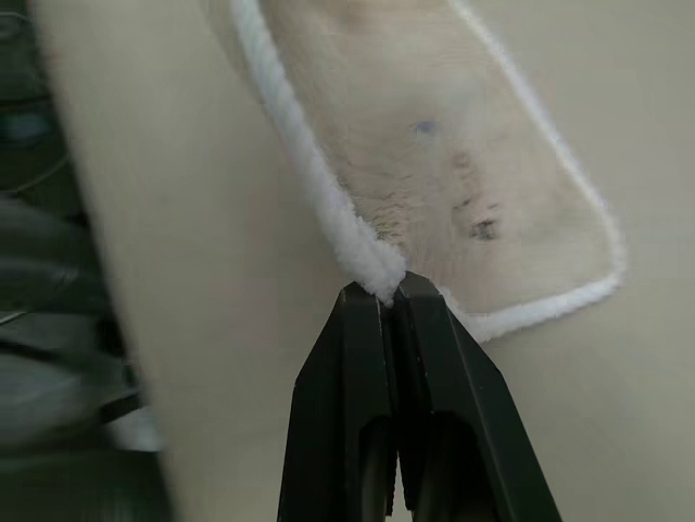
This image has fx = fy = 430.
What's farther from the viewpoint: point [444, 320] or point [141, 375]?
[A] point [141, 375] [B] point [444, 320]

A

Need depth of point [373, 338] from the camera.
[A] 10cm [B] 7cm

B

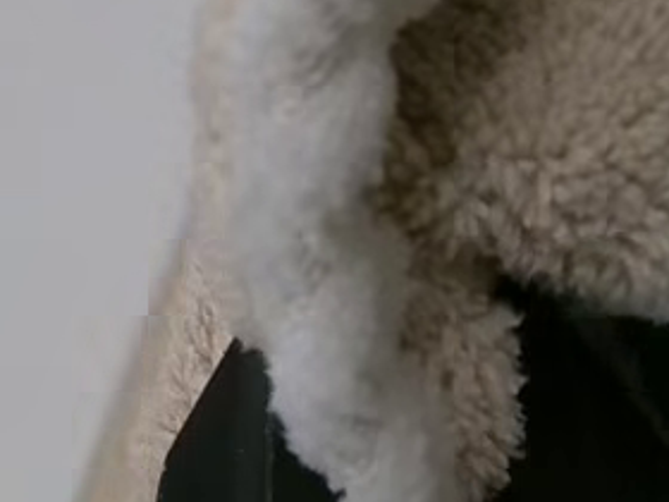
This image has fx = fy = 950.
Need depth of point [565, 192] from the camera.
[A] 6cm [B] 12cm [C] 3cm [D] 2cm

A

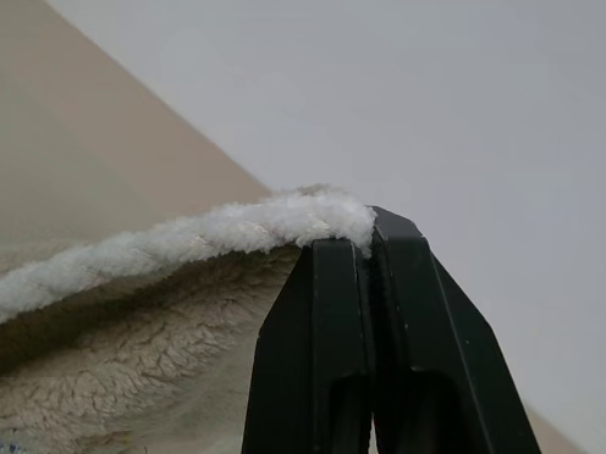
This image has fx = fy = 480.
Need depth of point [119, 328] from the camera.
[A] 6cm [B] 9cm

B

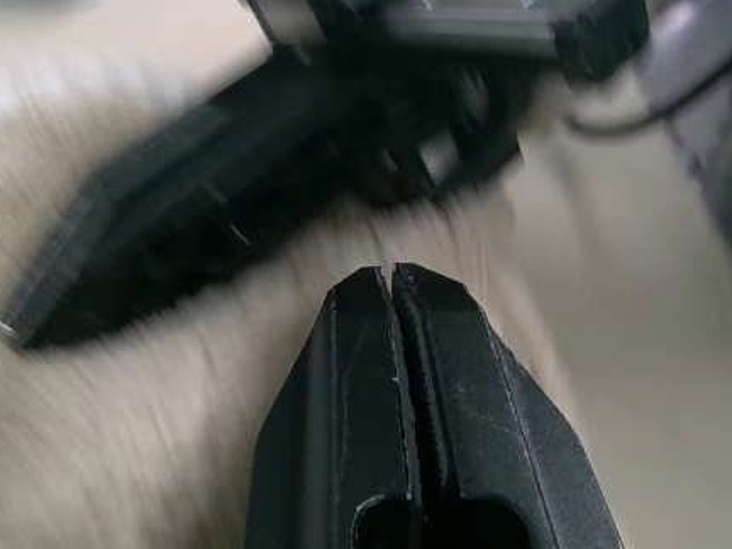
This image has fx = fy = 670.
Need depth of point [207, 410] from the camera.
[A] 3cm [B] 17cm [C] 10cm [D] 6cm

C

